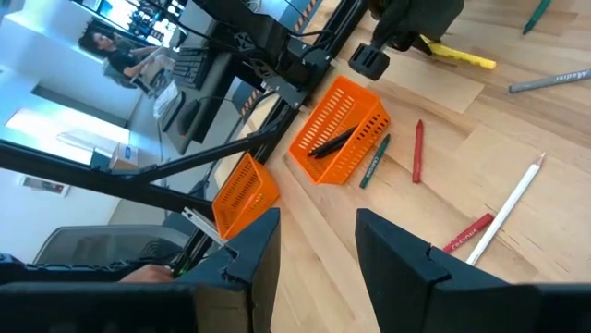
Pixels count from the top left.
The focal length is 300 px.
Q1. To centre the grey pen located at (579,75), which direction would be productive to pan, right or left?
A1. Right.

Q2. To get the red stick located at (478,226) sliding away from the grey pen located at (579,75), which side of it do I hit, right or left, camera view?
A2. Right.

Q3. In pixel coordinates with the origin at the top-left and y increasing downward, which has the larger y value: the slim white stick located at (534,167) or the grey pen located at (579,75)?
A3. The slim white stick.

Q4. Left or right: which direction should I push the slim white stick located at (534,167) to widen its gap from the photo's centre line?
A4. Right.

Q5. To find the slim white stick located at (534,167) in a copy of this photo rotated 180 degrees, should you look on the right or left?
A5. Left.

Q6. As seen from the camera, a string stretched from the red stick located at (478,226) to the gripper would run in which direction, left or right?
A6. Left.

